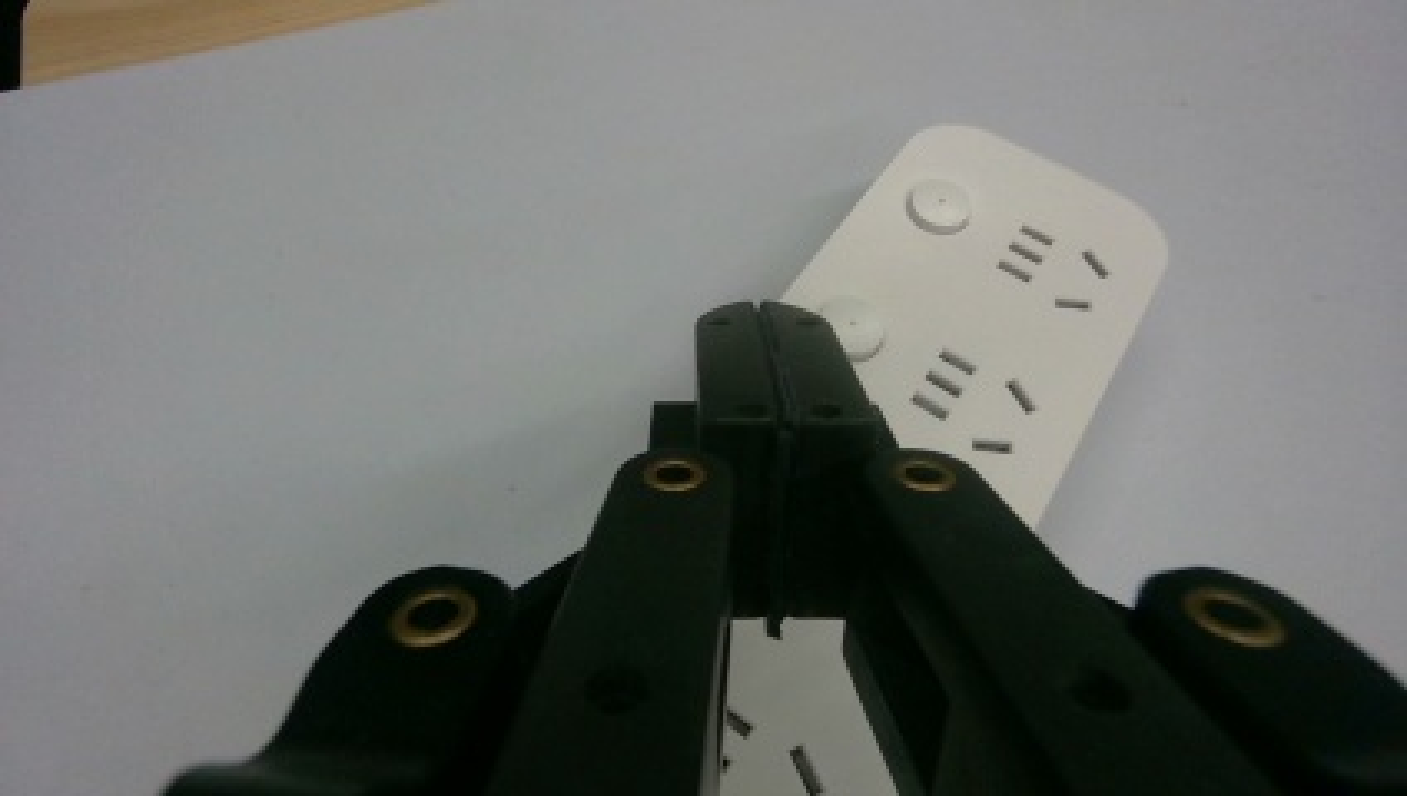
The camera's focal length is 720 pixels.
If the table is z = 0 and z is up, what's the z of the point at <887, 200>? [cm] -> It's 3.1 cm up.
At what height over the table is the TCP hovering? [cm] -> I'd estimate 6.1 cm.
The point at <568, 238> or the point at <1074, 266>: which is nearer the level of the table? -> It's the point at <568, 238>.
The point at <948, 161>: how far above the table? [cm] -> It's 3.2 cm up.
